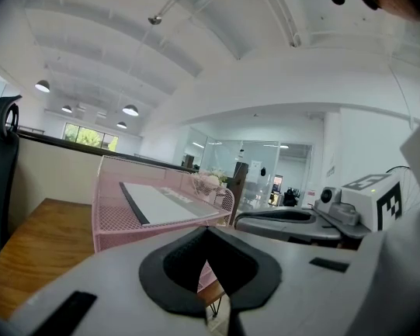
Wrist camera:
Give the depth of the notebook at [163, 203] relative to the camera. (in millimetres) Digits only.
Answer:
199
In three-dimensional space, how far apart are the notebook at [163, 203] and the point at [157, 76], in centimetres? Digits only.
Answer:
414.6
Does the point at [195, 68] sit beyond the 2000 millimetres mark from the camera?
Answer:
yes
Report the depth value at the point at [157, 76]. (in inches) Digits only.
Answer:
111.4
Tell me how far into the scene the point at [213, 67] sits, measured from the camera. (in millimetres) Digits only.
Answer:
2419
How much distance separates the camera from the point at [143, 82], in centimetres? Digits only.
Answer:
298.6
